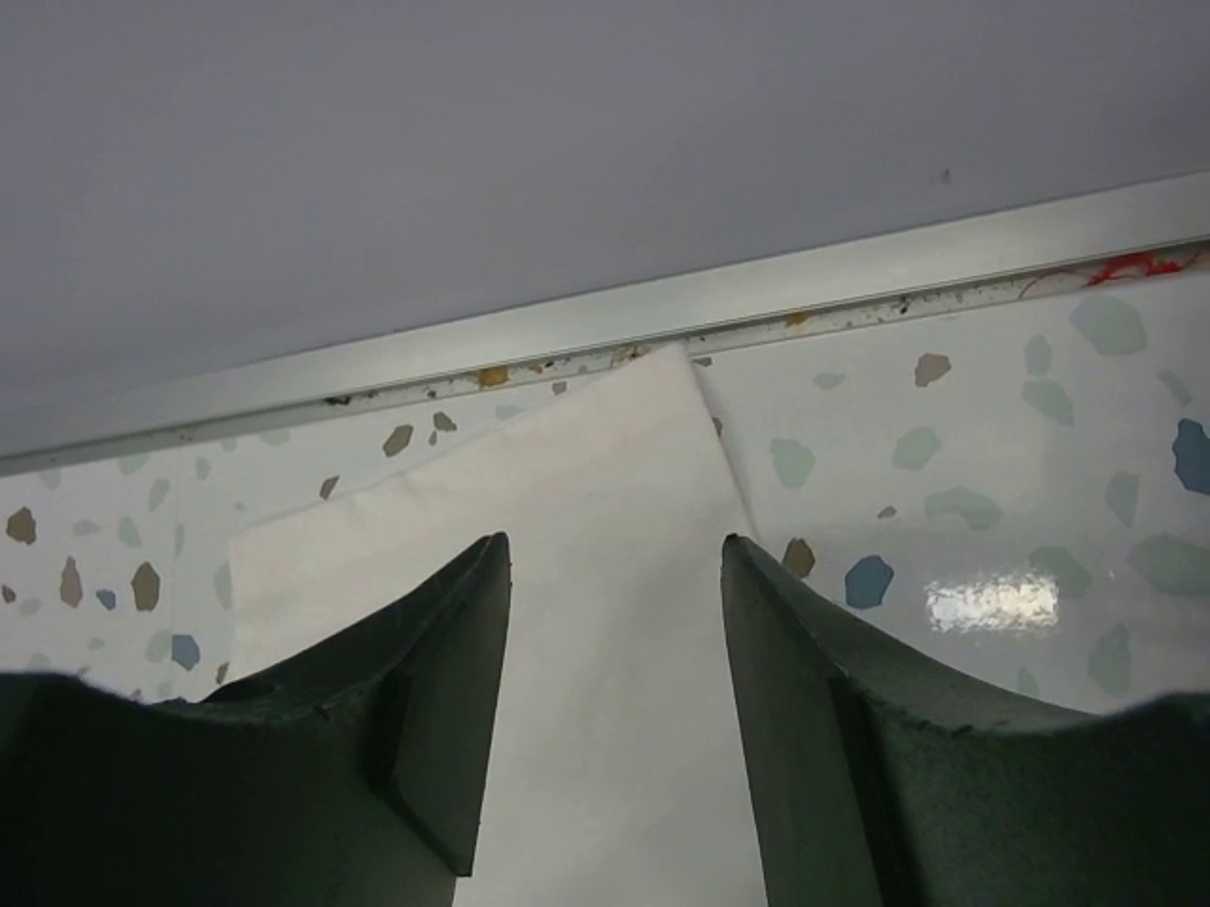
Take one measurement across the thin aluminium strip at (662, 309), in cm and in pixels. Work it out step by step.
Real span ≈ 1.8 cm
Edge pixels: (657, 279), (667, 331)
Span in pixels = √((667 - 657)² + (331 - 279)²) = 53 px
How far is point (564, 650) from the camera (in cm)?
23.3
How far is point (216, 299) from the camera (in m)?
0.276
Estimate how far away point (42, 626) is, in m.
0.301
